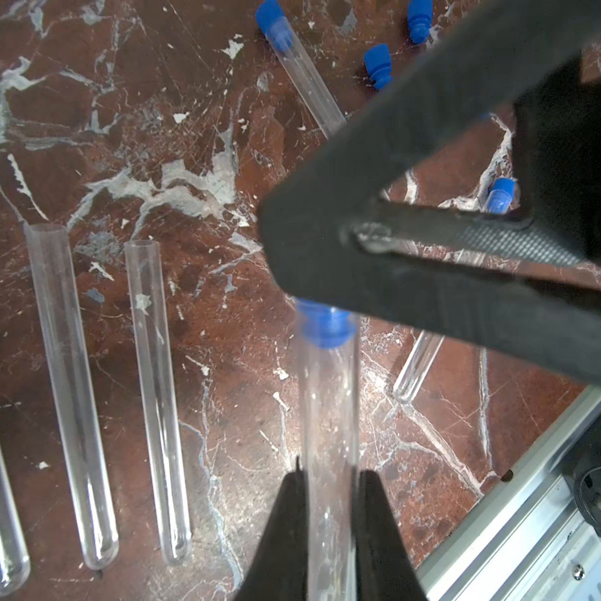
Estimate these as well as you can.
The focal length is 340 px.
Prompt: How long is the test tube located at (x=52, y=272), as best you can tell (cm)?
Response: Approximately 15.7 cm

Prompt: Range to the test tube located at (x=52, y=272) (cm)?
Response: Approximately 16.1 cm

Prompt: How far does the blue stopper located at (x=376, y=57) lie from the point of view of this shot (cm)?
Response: Approximately 20.6 cm

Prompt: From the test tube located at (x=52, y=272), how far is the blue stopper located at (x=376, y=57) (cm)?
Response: Approximately 20.9 cm

